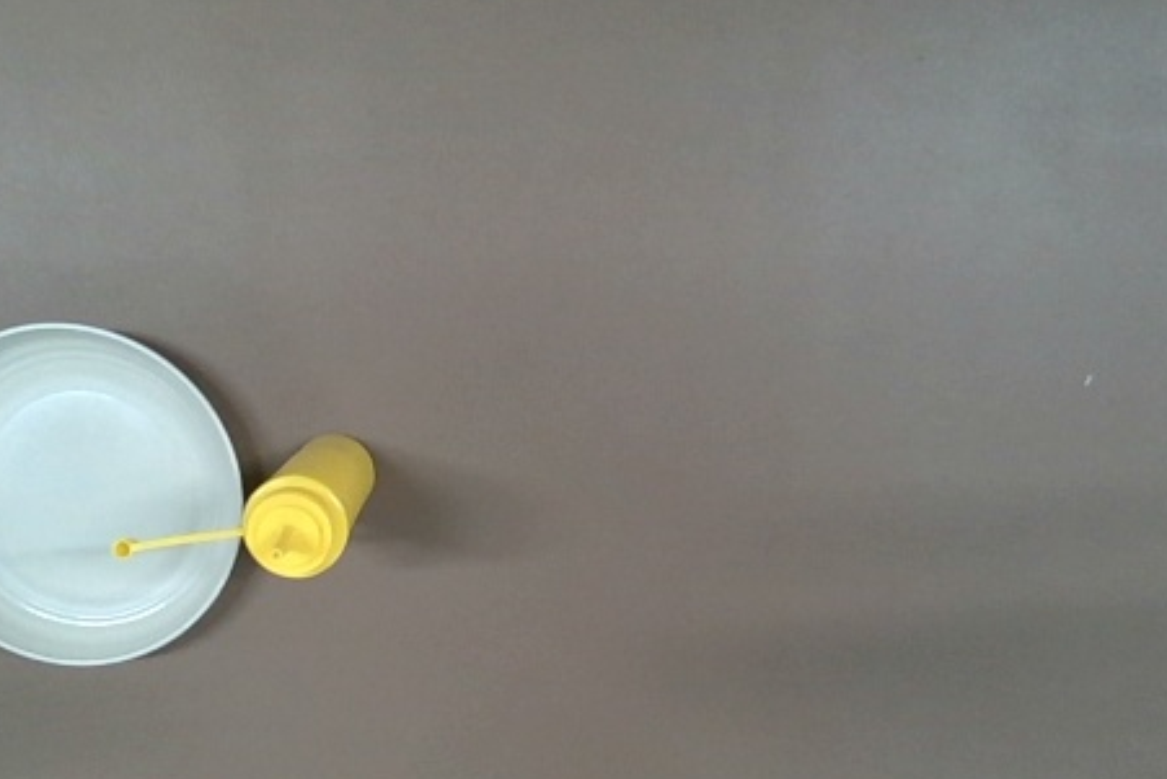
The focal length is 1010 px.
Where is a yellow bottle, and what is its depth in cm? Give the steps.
Location: (304, 511)
Endpoints: (279, 472), (347, 539)
Apparent size = sqrt((347 - 279)**2 + (539 - 472)**2) = 95 px
True size ~ 4.3 cm
Distance from the camera = focal length * true size / apparent size = 1010 * 4.3 / 95 = 45.7 cm
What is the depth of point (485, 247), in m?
0.56
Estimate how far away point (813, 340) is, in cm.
57.1
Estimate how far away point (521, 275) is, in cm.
56.4
